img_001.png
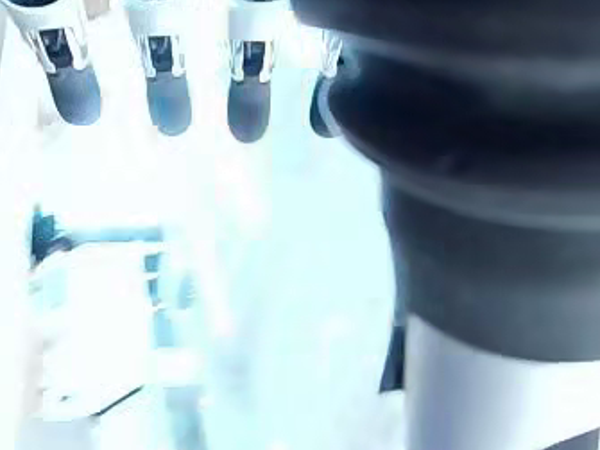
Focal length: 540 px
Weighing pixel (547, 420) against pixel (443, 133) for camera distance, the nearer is pixel (443, 133).
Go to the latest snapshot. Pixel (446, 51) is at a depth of 5.7 cm.
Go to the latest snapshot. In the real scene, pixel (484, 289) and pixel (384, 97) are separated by 6.2 cm, point to point.
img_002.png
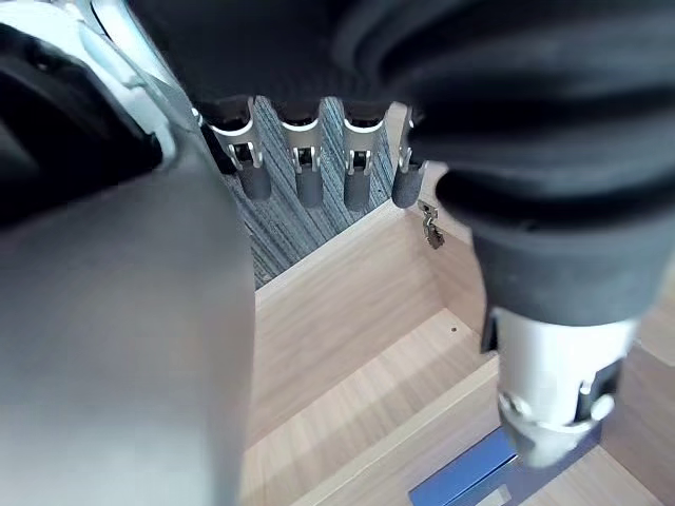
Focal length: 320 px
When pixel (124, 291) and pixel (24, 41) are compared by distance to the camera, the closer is pixel (124, 291).
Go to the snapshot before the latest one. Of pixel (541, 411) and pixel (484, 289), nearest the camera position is pixel (484, 289).
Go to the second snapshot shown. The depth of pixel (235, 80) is 6.9 cm.
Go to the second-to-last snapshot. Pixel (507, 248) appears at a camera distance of 10.1 cm.
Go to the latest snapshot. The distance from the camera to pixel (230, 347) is 11.5 cm.
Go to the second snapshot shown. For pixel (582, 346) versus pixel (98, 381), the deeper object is pixel (98, 381).
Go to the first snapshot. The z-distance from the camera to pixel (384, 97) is 7.0 cm.
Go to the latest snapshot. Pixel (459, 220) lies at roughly 5.4 cm from the camera.
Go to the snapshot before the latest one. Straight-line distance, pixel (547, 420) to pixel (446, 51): 14.0 cm.
